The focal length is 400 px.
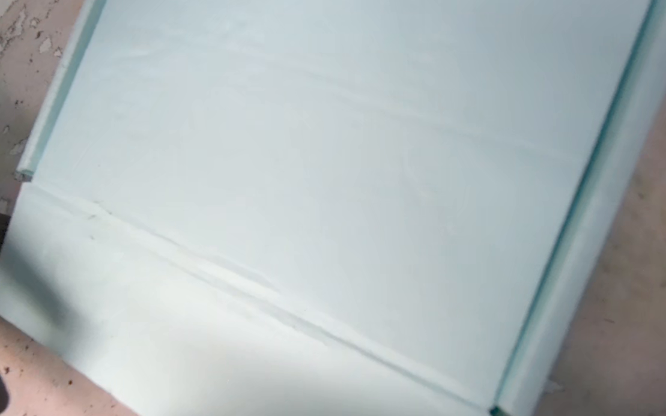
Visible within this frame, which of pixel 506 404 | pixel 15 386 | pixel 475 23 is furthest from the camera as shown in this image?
pixel 15 386

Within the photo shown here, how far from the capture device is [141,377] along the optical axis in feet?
0.330

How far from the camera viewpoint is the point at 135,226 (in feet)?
0.357

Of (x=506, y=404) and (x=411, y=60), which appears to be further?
(x=411, y=60)

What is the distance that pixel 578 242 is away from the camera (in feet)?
0.275

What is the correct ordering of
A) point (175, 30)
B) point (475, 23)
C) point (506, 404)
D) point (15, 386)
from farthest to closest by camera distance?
point (15, 386), point (175, 30), point (475, 23), point (506, 404)

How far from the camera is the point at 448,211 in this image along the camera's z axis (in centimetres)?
9.1

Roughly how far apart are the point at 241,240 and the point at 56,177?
0.219 feet

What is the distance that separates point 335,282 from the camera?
92mm

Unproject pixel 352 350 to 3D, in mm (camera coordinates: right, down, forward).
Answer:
(4, 30, 88)

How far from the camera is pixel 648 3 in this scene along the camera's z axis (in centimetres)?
9.3

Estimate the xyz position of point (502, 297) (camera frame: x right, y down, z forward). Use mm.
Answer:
(34, 17, 84)

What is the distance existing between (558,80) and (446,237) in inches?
1.50

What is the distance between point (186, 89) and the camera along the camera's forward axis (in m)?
0.115

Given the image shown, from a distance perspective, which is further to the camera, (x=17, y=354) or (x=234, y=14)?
(x=17, y=354)

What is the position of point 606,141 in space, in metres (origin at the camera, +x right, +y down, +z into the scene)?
(0.053, -0.011, 0.088)

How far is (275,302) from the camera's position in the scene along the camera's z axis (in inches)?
3.73

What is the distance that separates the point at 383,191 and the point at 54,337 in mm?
103

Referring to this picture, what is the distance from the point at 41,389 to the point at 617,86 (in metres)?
0.208

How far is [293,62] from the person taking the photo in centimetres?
10.9

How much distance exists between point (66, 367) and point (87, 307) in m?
0.066

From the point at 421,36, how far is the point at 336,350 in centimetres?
7.1
